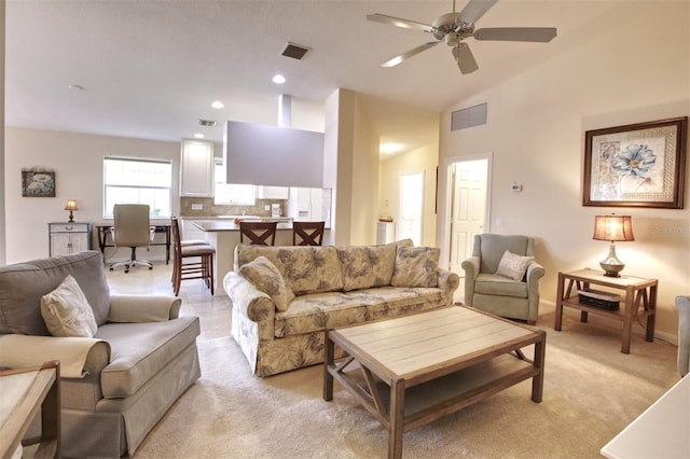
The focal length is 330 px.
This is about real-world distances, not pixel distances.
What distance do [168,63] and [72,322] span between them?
10.1ft

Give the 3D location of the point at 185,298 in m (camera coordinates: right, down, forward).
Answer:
(-2.02, 0.88, 4.20)

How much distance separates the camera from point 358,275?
10.4 feet

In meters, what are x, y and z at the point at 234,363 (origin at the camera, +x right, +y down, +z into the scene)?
(-0.85, 1.03, 2.54)

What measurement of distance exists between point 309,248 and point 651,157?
11.3ft

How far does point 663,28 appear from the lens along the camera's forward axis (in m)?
3.14

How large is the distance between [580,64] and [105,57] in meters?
5.18

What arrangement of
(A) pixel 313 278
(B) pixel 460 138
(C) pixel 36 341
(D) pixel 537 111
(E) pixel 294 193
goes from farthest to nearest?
(E) pixel 294 193, (B) pixel 460 138, (D) pixel 537 111, (A) pixel 313 278, (C) pixel 36 341

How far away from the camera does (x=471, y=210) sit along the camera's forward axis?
5715mm

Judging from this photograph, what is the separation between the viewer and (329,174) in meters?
4.87

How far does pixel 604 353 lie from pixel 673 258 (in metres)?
1.21

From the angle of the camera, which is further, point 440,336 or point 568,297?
point 568,297

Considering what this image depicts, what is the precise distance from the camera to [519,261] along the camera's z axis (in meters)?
3.70

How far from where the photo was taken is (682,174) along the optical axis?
305cm

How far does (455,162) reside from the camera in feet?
17.1

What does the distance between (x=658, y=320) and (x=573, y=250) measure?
98cm

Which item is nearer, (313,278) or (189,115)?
(313,278)

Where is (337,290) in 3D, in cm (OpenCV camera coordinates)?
(-6, 56, 307)

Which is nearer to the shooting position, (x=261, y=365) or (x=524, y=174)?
(x=261, y=365)

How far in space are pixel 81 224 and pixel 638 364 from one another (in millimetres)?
7999

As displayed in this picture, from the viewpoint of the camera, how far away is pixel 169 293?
4500mm

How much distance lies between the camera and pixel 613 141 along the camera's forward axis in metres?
3.49

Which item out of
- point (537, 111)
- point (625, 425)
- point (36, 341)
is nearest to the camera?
point (36, 341)
